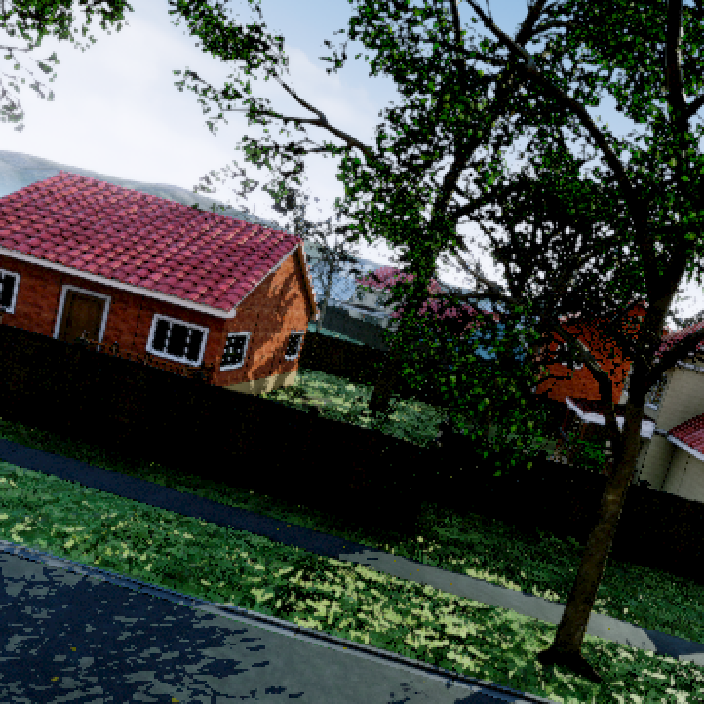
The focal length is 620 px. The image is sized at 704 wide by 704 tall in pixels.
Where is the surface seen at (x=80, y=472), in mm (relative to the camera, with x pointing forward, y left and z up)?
(15441, 6042, -2868)

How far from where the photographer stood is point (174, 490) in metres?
15.6

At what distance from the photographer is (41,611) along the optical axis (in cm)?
1001

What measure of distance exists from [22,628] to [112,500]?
16.0 feet

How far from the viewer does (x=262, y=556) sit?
1306cm

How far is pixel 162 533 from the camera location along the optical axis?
13.2 metres

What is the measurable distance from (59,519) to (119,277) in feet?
38.8

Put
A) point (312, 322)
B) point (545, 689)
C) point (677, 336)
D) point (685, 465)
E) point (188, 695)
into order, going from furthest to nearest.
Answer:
point (312, 322) > point (677, 336) > point (685, 465) > point (545, 689) > point (188, 695)

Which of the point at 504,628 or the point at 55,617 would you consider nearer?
the point at 55,617

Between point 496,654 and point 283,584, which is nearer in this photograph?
point 496,654

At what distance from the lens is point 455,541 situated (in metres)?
15.9

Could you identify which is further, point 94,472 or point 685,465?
point 685,465

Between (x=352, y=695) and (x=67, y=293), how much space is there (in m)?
19.4

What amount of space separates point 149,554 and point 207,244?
15.8 meters

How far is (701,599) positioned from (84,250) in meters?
23.1

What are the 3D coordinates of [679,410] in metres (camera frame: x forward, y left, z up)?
(24.68, -14.09, -2.52)

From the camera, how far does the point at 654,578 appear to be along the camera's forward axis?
53.0 feet

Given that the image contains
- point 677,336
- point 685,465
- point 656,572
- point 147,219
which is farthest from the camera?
point 677,336

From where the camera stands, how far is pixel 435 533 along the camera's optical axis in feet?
52.4

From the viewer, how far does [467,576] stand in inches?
553

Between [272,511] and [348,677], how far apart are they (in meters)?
6.24

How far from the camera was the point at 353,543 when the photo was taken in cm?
1463

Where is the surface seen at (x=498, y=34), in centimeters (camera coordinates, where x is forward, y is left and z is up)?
(995, -237, 496)
